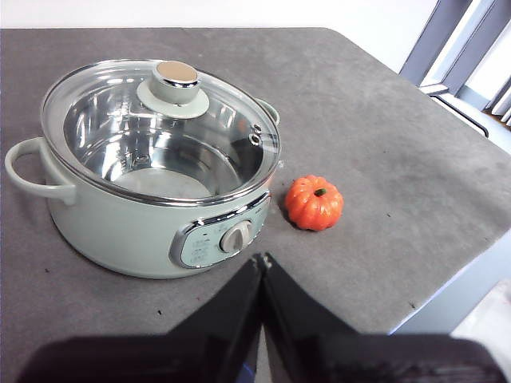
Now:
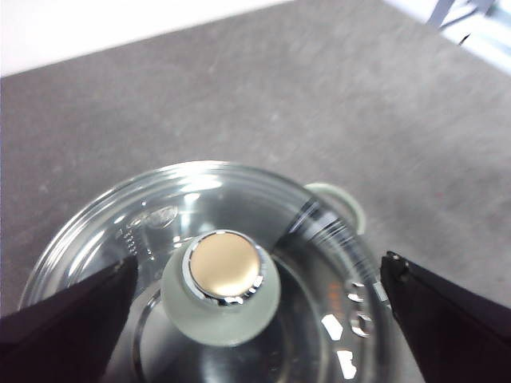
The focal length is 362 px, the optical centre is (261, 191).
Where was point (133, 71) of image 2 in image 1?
[139, 44]
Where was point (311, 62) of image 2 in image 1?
[280, 67]
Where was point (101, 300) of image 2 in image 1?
on the gripper
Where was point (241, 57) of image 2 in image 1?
[226, 53]
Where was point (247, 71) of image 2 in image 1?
[228, 62]
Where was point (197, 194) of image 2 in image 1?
hidden
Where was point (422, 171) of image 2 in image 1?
[348, 145]
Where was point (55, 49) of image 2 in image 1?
[83, 17]
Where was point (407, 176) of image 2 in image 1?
[335, 146]
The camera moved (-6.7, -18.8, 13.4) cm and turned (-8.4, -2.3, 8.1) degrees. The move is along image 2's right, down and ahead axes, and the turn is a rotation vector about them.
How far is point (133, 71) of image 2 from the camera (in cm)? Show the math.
In image 1: (139, 44)
Lens distortion: small
Corrected for the turn = (139, 44) rotated by (8.4, 2.3, -8.1) degrees = (123, 0)
Parallax in y = 0 - 71 = -71 px
Pixels from centre = 0 - 191 = -191 px
Depth = (focal length * move down - pixels from centre * move ahead) / parallax = (362 * (-18.8) - (-191) * 13.4) / (-71) = (-6805.6 - (-2559.4)) / (-71) = -4246.2 / (-71) = 59.8 cm
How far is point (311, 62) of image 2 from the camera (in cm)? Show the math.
In image 1: (280, 67)
Lens distortion: small
Corrected for the turn = (280, 67) rotated by (8.4, 2.3, -8.1) degrees = (274, 1)
Parallax in y = 1 - 62 = -61 px
Pixels from centre = 1 - 191 = -190 px
Depth = (focal length * move down - pixels from centre * move ahead) / parallax = (362 * (-18.8) - (-190) * 13.4) / (-61) = (-6805.6 - (-2546)) / (-61) = -4259.6 / (-61) = 69.8 cm
